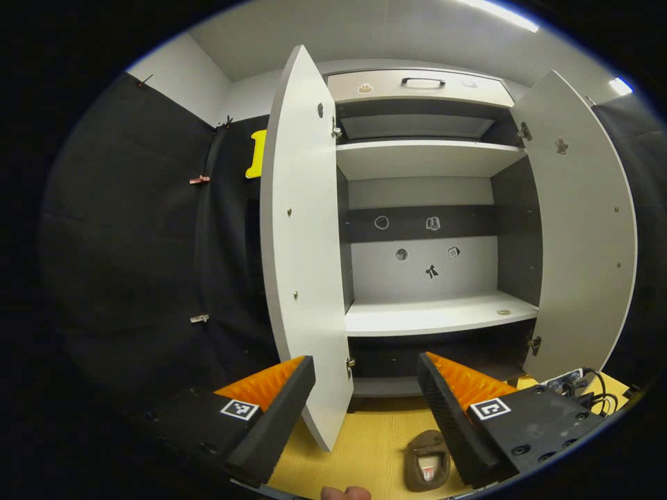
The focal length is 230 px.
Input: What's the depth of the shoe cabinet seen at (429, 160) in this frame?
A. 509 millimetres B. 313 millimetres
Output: A
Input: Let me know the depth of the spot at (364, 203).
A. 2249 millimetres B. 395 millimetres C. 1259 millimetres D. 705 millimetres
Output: D
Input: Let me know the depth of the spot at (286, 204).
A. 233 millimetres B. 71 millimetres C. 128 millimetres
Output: A
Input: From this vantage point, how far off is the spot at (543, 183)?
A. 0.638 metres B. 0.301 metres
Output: B
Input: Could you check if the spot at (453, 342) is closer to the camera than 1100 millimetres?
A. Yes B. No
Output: A
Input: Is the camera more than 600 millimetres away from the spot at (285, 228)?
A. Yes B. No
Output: B
